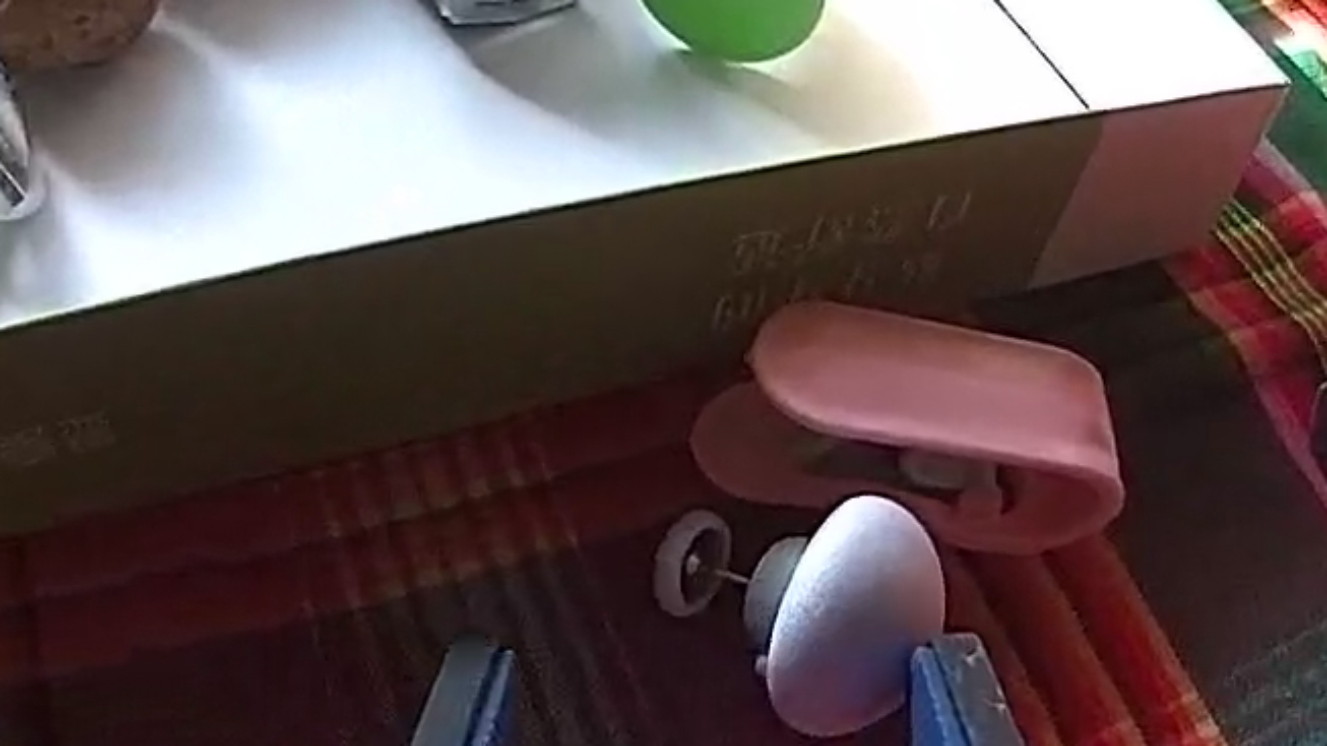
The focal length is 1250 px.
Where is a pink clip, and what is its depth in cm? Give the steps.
Pixel: (990, 433)
Edges: (728, 388), (1117, 470)
Span in the image = sqrt((1117 - 728)^2 + (470 - 388)^2) = 398 px
Physical span ≈ 4.6 cm
Depth = focal length * physical span / span in the image = 1250 * 4.6 / 398 = 14.4 cm
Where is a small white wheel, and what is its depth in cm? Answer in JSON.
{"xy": [696, 553], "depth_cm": 14.2}
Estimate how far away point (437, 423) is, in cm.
14.7
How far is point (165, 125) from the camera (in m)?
0.179
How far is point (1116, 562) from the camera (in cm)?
15.4
